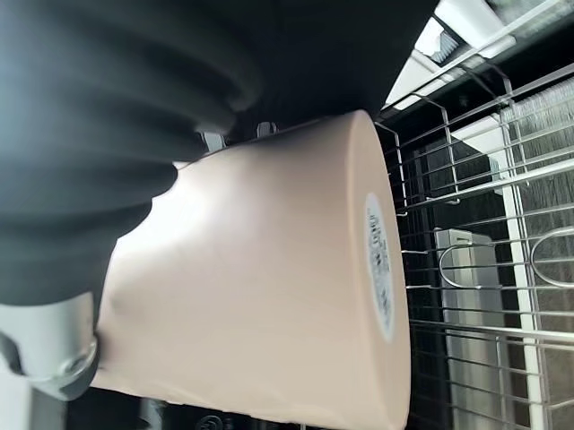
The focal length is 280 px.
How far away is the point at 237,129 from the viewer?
83mm

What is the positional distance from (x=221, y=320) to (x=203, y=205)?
0.100ft

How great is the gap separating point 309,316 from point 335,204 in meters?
0.026

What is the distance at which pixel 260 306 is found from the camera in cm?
6.8

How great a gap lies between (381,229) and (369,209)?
16 mm

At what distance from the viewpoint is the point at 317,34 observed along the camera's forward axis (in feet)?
0.209

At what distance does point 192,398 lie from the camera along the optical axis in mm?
83

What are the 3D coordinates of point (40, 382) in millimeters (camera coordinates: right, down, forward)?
(-57, 38, 68)

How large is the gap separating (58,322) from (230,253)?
0.139 ft

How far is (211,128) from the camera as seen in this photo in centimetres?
6.5

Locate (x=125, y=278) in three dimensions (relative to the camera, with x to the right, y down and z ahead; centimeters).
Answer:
(-4.4, 1.4, 8.3)

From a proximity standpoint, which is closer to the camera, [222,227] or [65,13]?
[65,13]

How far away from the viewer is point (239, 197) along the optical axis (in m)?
0.073

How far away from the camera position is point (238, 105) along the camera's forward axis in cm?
6.8

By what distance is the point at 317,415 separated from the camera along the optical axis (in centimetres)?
7.1

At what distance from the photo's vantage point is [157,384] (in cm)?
8.4

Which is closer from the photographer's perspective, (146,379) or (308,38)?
(308,38)

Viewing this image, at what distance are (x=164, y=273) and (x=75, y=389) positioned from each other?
0.128 feet

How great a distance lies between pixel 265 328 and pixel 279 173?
0.126 ft

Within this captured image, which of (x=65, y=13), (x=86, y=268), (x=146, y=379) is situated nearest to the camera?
(x=65, y=13)

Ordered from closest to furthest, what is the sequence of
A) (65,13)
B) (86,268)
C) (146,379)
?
(65,13)
(86,268)
(146,379)

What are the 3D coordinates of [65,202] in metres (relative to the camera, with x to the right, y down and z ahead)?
(-0.039, -0.005, 0.052)

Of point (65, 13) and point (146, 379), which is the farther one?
point (146, 379)
